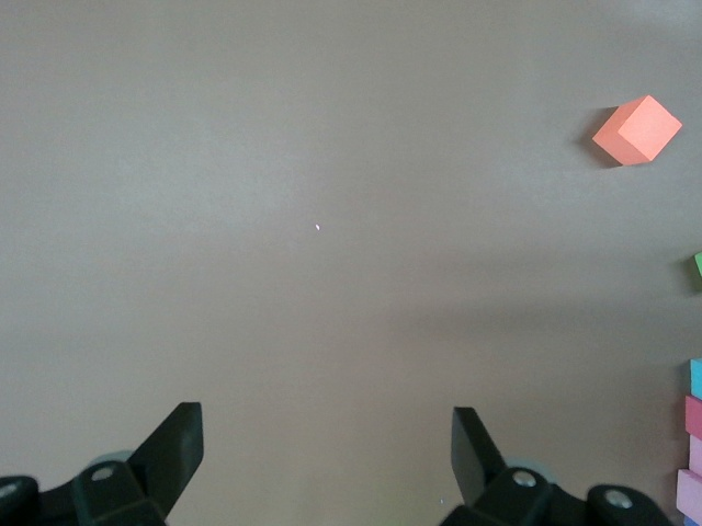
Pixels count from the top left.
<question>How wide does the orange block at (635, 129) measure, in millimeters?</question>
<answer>80 mm</answer>
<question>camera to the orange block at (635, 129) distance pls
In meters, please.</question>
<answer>0.55 m</answer>
